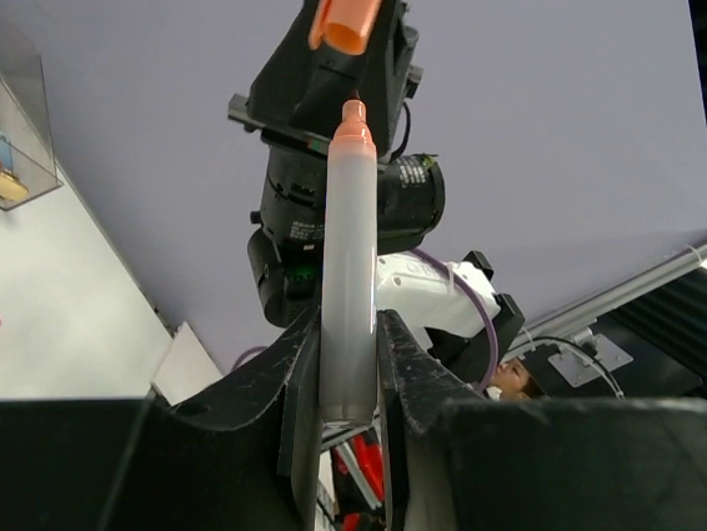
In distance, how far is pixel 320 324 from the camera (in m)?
0.126

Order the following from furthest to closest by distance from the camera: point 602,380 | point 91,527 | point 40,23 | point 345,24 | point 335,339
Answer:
point 602,380 → point 40,23 → point 345,24 → point 335,339 → point 91,527

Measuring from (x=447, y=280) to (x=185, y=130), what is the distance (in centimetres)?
46.9

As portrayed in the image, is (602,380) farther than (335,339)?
Yes

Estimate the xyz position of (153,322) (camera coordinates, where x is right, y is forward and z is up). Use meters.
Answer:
(-0.284, 0.702, -0.081)

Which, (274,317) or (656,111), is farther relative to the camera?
(656,111)

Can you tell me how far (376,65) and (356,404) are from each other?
0.169 m

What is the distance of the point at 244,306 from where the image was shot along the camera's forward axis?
80.3cm

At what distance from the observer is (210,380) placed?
0.787m

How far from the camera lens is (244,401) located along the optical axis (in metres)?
0.078

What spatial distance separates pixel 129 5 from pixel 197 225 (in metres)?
0.308

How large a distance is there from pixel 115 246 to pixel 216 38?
0.340 metres

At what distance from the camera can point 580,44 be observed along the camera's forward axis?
2.346 feet

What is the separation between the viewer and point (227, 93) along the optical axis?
0.698m

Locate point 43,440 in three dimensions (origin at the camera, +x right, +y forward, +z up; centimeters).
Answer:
(-2.1, 3.4, -1.2)

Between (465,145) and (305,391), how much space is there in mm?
721

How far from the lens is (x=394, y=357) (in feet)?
0.328

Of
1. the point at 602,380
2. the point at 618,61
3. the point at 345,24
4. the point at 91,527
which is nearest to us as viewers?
the point at 91,527

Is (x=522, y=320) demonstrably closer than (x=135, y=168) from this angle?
Yes

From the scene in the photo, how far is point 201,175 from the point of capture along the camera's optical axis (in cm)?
73.0

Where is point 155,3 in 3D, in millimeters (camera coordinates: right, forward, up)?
(-264, 653, 350)

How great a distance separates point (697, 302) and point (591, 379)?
93.99 inches

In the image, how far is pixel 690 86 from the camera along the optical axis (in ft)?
2.465
